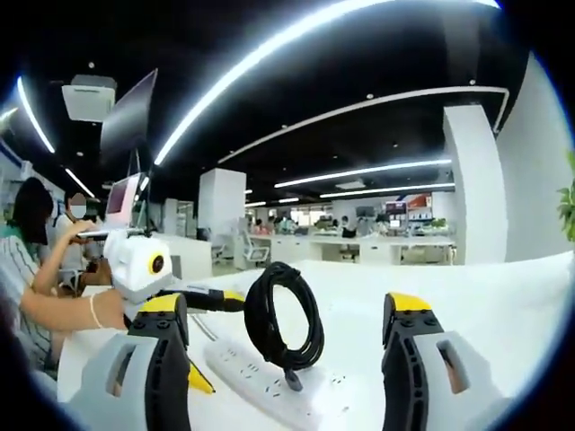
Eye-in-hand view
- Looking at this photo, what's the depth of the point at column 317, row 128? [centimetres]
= 336
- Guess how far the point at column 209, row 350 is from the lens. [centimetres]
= 24
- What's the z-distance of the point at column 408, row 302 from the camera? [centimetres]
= 6
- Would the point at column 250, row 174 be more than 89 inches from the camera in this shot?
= yes
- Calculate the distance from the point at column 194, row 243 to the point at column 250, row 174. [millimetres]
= 3805
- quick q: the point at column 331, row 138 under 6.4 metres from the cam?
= yes
